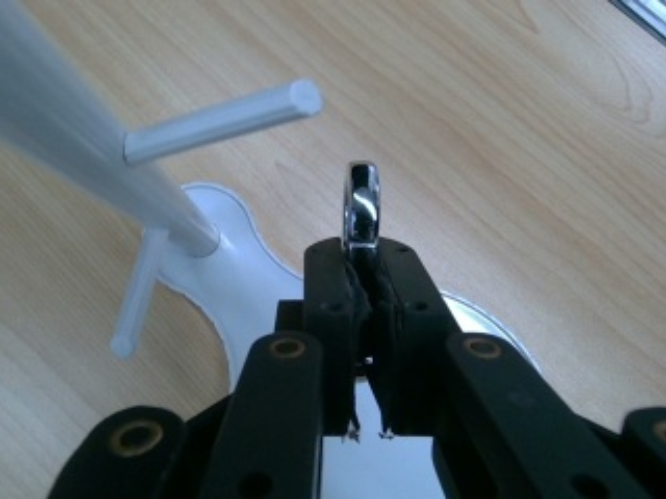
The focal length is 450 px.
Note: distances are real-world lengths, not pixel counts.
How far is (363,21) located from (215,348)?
204 millimetres

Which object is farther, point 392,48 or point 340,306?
point 392,48

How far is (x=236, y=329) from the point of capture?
22.4 cm

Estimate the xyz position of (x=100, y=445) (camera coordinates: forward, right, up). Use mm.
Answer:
(53, -28, -24)

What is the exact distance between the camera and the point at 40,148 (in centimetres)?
8.8

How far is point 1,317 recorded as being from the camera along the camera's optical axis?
23.1cm

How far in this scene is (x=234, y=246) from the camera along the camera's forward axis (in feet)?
0.757

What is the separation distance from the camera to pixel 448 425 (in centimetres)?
7.4

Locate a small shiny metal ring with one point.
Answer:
[363, 206]

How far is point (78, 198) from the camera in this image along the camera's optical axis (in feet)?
0.795

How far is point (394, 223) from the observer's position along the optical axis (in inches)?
9.85

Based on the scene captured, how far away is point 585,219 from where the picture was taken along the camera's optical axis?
0.839 ft

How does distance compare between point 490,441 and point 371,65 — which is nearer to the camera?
point 490,441

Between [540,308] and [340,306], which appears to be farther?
[540,308]

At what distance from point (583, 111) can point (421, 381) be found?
0.247 meters

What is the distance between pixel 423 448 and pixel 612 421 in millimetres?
104

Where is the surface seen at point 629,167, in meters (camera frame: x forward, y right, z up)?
(0.261, 0.168, 0.047)

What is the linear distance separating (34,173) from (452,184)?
0.232m
